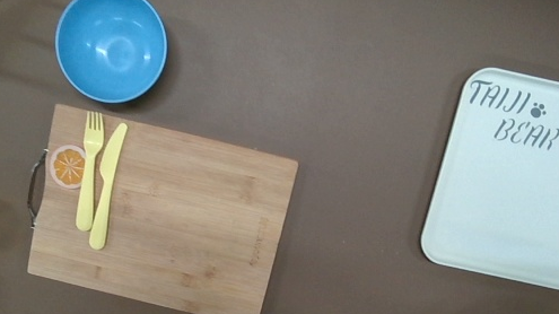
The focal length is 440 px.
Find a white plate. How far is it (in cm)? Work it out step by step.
Pixel: (508, 217)
Opposite edges: (504, 276), (546, 81)
Apparent span = √((546 − 504)² + (276 − 81)²) = 199 px
Real span ≈ 26.7 cm
Distance from the camera = focal length × real span / apparent span = 440 × 26.7 / 199 = 59.0 cm
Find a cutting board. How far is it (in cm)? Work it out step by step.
Pixel: (200, 203)
Opposite edges: (43, 186), (277, 246)
Apparent span = √((277 − 43)² + (246 − 186)²) = 242 px
Real span ≈ 32.8 cm
Distance from the camera = focal length × real span / apparent span = 440 × 32.8 / 242 = 59.6 cm
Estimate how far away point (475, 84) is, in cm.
57.1
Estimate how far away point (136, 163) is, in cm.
58.4
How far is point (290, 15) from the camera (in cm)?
56.9
